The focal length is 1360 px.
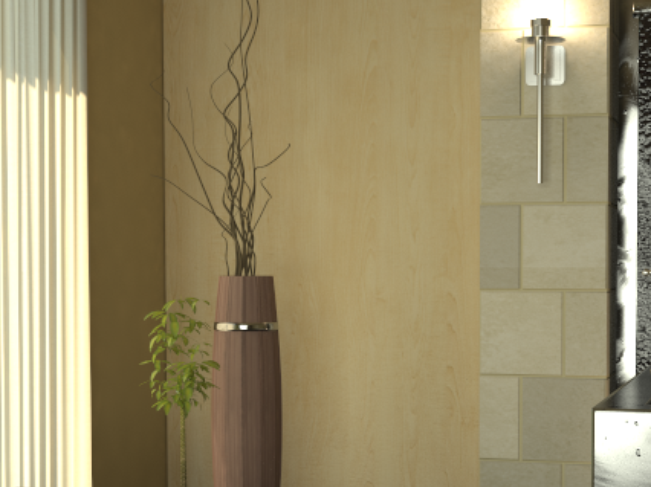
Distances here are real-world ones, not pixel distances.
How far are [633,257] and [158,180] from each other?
1943 mm

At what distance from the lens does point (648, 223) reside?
4705 millimetres

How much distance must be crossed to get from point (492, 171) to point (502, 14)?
559mm

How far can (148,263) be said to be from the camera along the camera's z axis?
5.51 m

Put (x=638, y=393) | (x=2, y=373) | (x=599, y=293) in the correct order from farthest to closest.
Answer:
(x=599, y=293) > (x=2, y=373) > (x=638, y=393)

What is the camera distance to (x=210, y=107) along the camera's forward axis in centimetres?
559

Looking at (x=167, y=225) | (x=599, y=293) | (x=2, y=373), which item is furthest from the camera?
(x=167, y=225)

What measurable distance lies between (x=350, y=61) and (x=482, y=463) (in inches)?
65.7

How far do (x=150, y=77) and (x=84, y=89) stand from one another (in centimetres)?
62

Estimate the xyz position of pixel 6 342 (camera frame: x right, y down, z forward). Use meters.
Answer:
(-1.02, 0.32, 4.45)

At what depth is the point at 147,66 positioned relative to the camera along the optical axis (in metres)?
5.53

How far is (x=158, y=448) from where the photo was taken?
18.2 ft

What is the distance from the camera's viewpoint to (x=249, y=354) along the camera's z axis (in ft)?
14.9

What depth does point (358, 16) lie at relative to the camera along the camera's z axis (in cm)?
539

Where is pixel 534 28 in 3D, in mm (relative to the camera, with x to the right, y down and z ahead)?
(722, -742, 4703)

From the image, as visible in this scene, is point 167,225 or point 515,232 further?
point 167,225

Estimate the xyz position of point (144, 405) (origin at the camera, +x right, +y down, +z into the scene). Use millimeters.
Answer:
(-721, 649, 5449)

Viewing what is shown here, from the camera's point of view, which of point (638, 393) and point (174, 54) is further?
point (174, 54)

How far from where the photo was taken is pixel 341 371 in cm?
539

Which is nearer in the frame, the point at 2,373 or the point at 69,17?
the point at 2,373

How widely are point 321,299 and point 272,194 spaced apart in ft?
1.54

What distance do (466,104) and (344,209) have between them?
25.0 inches

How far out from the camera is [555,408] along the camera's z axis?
4781 mm
